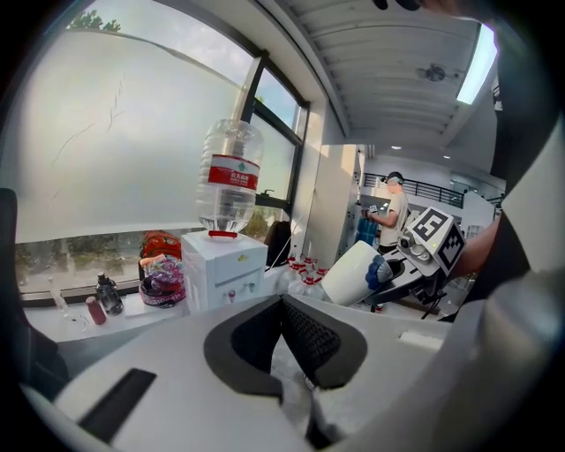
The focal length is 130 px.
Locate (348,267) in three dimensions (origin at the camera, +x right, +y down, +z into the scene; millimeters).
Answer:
(99, 62, 184)

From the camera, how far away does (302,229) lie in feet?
5.386

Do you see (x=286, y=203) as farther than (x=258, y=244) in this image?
Yes

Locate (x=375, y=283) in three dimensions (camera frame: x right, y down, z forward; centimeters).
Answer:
(13.3, 8.1, 15.8)

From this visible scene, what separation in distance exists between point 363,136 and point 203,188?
3100 mm

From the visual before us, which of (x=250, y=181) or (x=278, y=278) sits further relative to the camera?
(x=278, y=278)

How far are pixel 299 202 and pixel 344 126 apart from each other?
1870 mm

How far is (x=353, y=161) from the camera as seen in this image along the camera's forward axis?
1266 mm

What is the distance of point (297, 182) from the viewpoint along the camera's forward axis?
1656 millimetres

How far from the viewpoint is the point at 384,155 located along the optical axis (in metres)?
5.281

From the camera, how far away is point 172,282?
1.846ft

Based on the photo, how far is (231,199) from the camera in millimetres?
457

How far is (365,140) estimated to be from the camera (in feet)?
7.024

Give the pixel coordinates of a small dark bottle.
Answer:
(108, 294)

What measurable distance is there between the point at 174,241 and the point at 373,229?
11.660 ft

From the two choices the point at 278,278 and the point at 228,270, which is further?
the point at 278,278

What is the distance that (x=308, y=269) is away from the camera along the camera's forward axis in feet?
3.947

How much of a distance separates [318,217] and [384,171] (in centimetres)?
656.3
